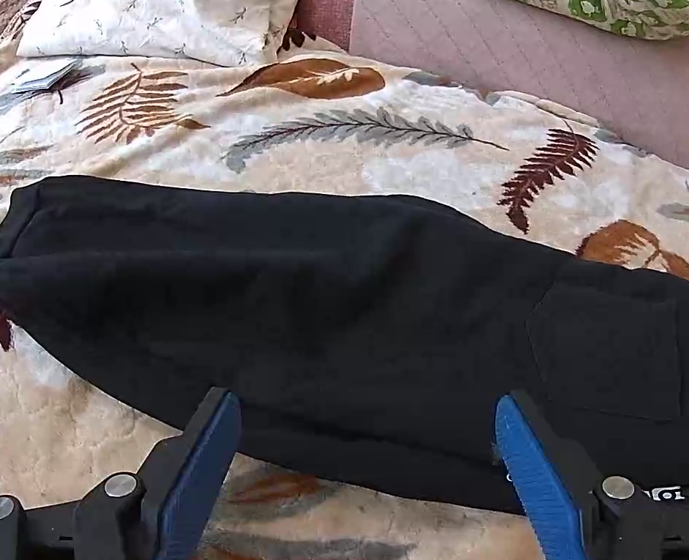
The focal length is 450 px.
how about the pants at (345,329), is it farther than 4 inches from the camera
Reply YES or NO. -> YES.
Camera distance of the pink headboard at (520,50)? -> 18.4 inches.
Using depth, how far is the pink headboard at (520,50) from the spot at (607,235)? -> 11.0 inches.
